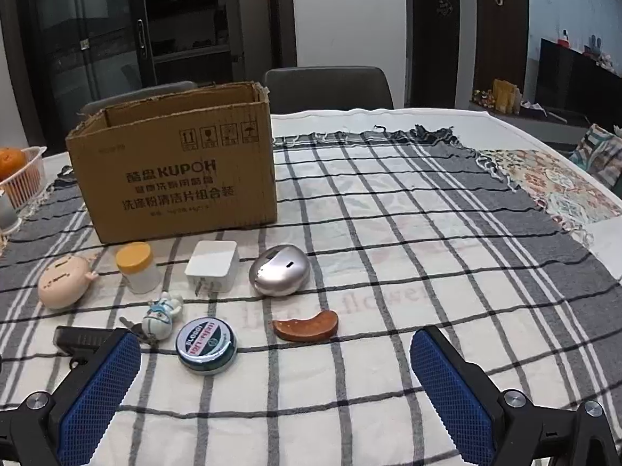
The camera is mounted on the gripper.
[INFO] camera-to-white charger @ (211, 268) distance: 0.310 metres
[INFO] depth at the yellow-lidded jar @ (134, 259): 0.303 metres
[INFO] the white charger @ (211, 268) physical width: 0.049 metres
